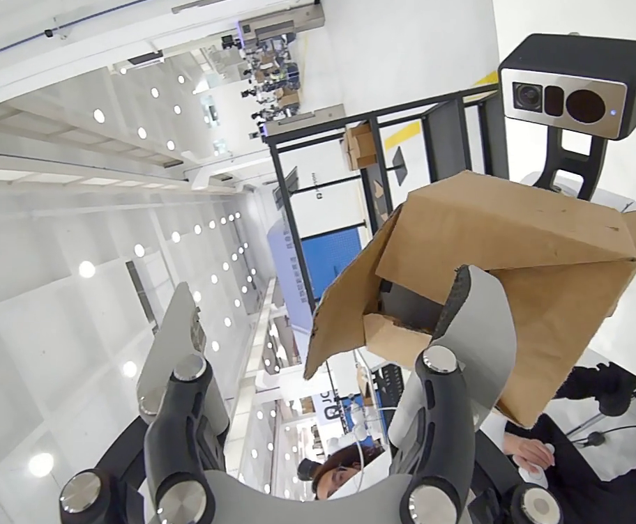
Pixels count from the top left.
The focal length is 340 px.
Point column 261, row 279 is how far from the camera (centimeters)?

618.7 cm

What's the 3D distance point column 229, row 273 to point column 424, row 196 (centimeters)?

595.1 cm

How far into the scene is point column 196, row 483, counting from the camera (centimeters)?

6.0 cm

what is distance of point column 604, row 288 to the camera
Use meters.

0.105 m

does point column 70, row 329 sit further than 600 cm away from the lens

No

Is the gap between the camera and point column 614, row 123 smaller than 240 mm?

Yes

